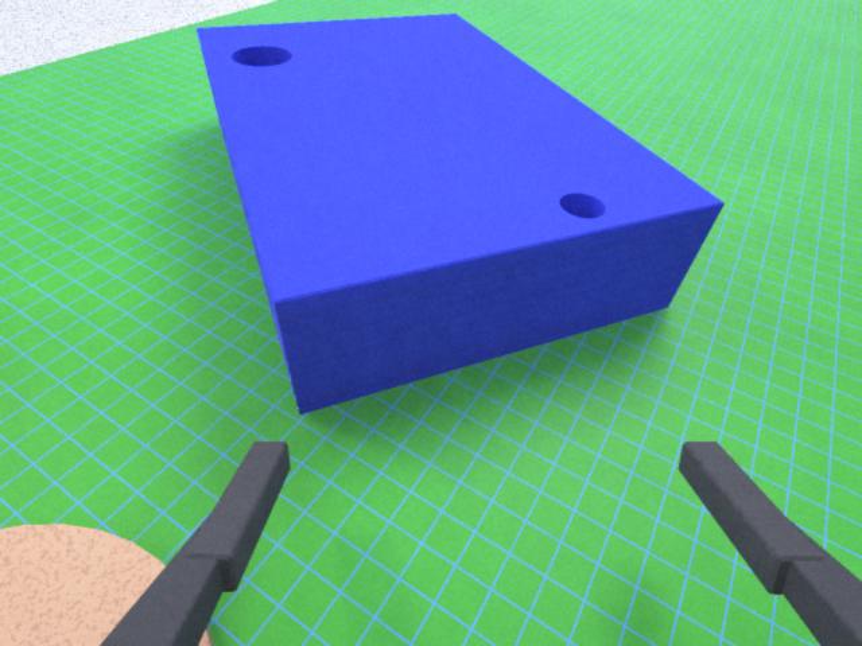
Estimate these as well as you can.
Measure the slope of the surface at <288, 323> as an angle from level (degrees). roughly 90°
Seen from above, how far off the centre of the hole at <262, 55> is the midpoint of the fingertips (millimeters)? roughly 190 millimetres
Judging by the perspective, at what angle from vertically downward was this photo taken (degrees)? roughly 44°
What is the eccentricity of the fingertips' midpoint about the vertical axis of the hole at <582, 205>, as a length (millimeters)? roughly 75 millimetres
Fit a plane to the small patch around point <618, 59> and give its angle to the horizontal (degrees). roughly 0°
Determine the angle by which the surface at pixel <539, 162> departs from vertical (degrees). roughly 90°
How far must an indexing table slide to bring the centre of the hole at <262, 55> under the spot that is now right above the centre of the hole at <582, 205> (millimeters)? roughly 153 millimetres
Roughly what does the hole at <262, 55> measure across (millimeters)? roughly 24 millimetres
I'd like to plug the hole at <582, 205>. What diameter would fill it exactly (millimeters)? roughly 13 millimetres
